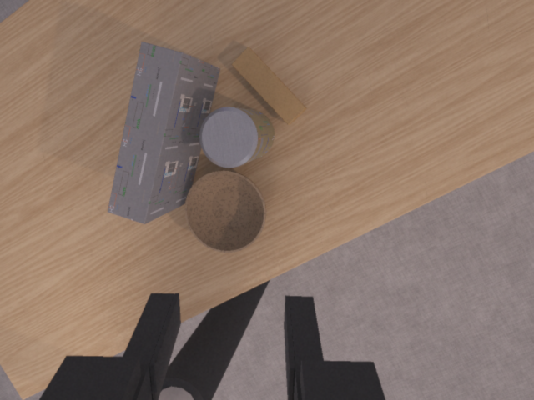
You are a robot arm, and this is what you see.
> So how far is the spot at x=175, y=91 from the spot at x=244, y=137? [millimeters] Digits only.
88
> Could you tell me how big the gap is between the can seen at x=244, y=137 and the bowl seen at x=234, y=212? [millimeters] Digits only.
15
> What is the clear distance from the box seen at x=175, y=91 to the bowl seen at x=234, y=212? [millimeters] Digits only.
9
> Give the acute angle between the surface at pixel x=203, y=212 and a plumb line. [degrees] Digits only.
43
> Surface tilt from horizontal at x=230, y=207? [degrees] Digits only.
0
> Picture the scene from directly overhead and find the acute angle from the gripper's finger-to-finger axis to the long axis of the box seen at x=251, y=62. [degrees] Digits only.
45
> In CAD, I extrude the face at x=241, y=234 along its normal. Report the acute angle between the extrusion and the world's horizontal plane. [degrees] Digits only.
43
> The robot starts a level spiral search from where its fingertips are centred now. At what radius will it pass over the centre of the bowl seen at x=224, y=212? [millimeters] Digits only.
131
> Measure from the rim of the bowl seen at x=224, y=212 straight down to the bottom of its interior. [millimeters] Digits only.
39
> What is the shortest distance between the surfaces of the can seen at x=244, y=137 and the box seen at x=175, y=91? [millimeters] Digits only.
30
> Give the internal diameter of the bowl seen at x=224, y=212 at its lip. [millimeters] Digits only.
105
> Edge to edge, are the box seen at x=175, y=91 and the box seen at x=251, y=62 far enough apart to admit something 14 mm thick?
yep
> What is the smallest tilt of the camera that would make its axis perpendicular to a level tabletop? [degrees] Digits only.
14
